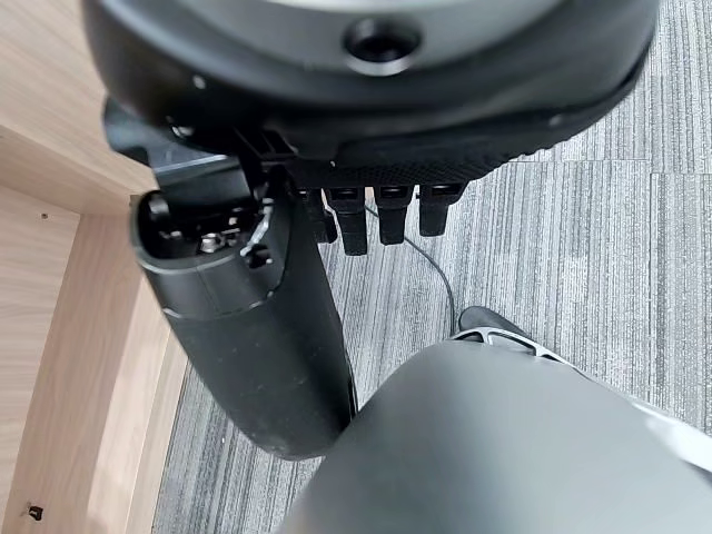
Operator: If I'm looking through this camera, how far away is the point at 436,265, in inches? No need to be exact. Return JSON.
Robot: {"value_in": 24}
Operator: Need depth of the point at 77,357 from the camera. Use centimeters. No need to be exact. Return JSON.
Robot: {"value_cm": 69}
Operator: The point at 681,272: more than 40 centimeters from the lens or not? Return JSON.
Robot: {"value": true}
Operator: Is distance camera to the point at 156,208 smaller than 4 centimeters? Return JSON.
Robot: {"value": false}
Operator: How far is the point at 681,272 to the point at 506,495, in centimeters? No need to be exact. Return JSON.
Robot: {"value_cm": 64}
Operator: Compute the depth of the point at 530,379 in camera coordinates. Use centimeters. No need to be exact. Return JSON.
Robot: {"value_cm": 12}
